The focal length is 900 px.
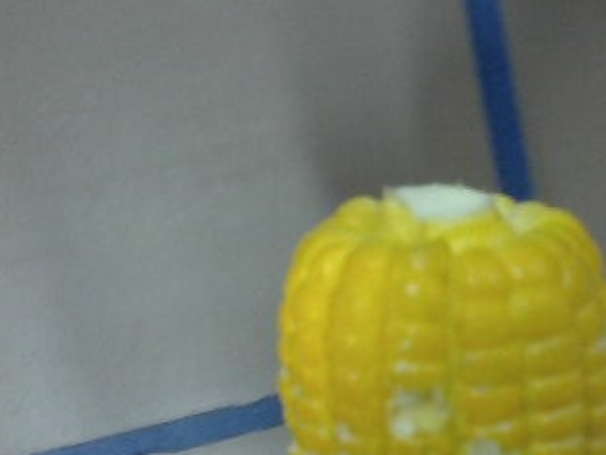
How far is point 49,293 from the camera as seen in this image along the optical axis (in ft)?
0.893

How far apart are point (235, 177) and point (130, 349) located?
61 mm

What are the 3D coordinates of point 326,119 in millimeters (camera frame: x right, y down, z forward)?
(7, -31, 259)

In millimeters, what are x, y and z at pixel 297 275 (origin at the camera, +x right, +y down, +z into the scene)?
(-1, 7, 126)

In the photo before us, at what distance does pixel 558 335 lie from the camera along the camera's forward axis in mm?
112

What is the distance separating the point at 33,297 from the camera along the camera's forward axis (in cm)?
27.3

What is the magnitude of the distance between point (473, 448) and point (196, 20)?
176 millimetres

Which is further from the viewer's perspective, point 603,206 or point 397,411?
point 603,206

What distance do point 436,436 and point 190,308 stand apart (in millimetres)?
168

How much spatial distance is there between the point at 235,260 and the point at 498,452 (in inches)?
6.43

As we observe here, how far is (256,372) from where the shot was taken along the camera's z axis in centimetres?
27.4

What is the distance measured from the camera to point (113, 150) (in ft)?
0.866

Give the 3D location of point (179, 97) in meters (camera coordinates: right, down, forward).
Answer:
(-0.035, -0.037, 0.260)

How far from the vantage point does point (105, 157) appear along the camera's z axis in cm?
26.4

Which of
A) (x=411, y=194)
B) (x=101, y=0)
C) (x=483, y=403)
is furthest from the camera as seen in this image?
(x=101, y=0)

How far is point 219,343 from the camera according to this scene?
0.894 ft

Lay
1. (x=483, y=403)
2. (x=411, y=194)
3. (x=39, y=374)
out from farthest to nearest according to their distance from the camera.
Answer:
(x=39, y=374)
(x=411, y=194)
(x=483, y=403)

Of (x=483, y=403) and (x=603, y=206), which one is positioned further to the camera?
(x=603, y=206)

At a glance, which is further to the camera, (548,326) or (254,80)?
(254,80)

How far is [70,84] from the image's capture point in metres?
0.261

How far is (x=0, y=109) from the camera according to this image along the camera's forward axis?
0.864ft

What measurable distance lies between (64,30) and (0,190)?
0.164 ft
